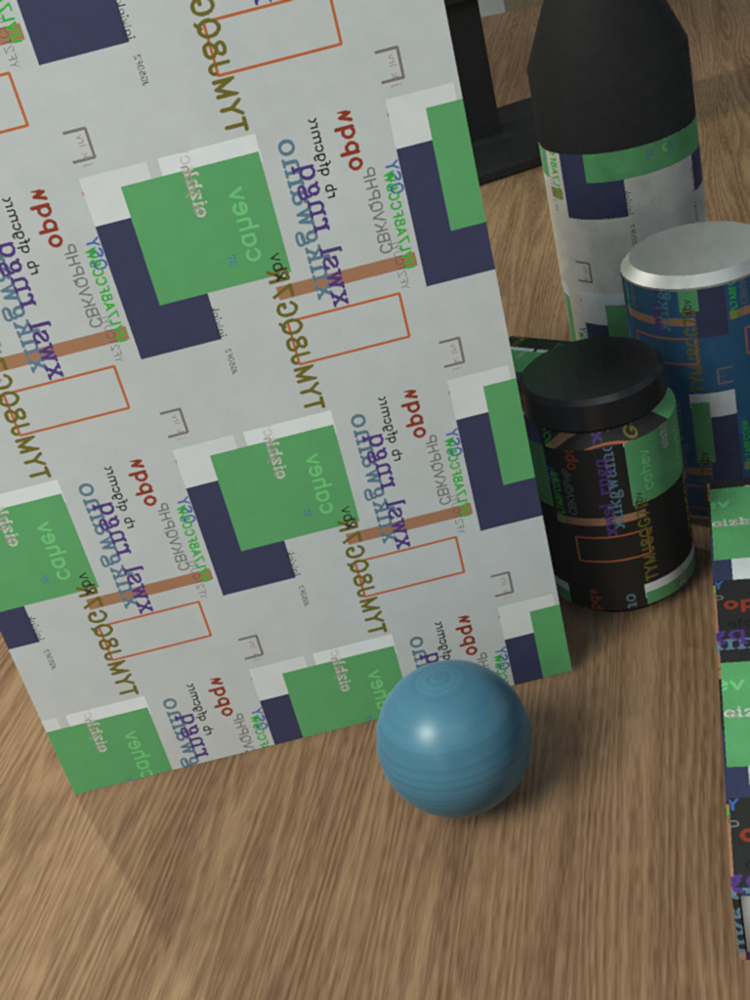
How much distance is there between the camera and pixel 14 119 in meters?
0.416

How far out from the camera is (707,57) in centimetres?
126.5

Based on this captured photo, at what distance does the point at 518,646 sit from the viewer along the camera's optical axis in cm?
53.6

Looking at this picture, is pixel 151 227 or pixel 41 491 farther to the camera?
pixel 41 491

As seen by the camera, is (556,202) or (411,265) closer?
(411,265)

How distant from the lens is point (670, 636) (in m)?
0.550

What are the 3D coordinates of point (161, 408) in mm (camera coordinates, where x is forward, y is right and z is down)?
(469, -75, -32)

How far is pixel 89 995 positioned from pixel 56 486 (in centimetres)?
17.6

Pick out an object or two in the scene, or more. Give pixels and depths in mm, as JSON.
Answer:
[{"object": "jar", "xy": [608, 472], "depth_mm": 529}]

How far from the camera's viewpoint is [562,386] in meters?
0.532

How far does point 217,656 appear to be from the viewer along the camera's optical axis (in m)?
0.523

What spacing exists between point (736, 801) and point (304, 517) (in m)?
0.182

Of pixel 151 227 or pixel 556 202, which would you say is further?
pixel 556 202

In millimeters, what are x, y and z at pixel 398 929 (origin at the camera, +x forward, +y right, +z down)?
(451, 8, 145)

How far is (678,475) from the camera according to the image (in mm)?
547

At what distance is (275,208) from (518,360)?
0.252 m

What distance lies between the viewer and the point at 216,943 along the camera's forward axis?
464mm

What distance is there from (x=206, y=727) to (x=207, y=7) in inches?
10.86
